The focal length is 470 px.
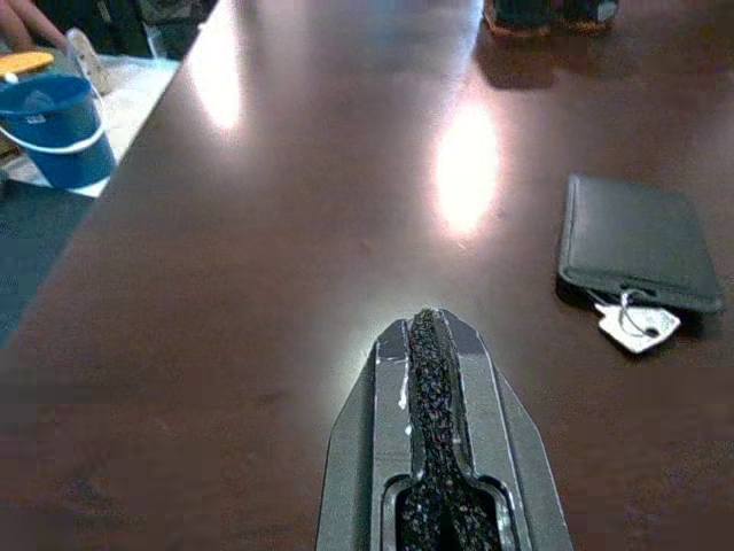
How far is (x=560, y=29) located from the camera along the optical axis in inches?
17.87

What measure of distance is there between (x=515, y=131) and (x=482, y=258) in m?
0.134

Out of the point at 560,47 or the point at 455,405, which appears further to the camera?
the point at 560,47

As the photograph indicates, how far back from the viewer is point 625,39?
0.433 m

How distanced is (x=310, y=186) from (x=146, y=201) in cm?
9.8

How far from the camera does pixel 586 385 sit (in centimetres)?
18.2

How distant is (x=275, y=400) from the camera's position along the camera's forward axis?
185 mm

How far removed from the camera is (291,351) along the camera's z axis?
20.0cm

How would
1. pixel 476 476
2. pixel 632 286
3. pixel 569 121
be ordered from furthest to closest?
pixel 569 121, pixel 632 286, pixel 476 476

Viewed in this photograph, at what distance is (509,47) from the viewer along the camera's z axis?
16.71 inches

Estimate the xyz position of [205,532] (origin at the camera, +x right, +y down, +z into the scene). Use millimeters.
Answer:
(-53, 83, 154)

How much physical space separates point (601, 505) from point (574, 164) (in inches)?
8.01

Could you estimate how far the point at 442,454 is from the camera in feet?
0.227

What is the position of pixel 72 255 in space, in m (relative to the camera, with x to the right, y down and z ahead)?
(-0.157, -0.012, 0.248)

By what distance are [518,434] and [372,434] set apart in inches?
0.88

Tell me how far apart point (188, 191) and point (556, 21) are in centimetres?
39.0

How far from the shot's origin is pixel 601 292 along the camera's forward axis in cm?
20.7

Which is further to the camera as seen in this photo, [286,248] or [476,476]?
[286,248]

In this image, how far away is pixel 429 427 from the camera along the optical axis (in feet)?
0.239

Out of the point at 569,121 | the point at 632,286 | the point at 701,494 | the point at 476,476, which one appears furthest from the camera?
the point at 569,121

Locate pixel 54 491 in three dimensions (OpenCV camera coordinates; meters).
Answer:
(-0.111, 0.075, 0.166)

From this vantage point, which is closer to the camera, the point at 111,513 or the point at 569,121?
the point at 111,513

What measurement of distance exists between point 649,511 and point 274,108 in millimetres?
330
